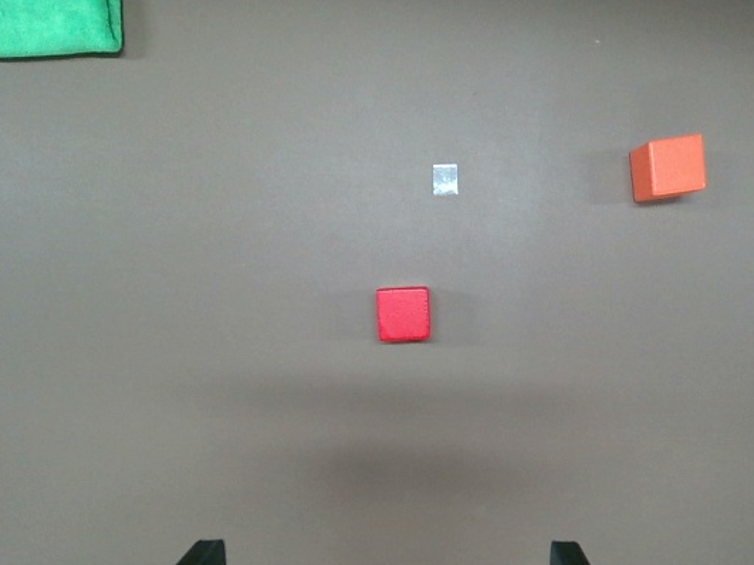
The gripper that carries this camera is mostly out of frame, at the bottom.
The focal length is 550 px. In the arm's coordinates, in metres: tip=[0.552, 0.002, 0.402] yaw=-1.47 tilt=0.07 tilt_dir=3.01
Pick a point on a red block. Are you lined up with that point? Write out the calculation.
Red block: at (402, 308)
Spot straight below the gripper: (421, 343)
Gap right in the picture: about -0.015 m
Gap up in the picture: about 0.041 m
Picture right, in the arm's axes = (cos(yaw), sin(yaw)) = (cos(-1.47), sin(-1.47)) = (0.101, -0.995)
Picture up, in the arm's axes = (-sin(yaw), cos(yaw)) = (0.995, 0.101)
Move = gap right * picture right + gap up * picture up = -0.015 * (0.101, -0.995) + 0.041 * (0.995, 0.101) = (0.039, 0.019) m
Target = tip + move = (0.552, 0.002) + (0.039, 0.019) = (0.591, 0.021) m
Distance to move = sqrt(0.039^2 + 0.019^2) = 0.043 m
Lined up (within 0.02 m)? 0.043 >= 0.02, so no
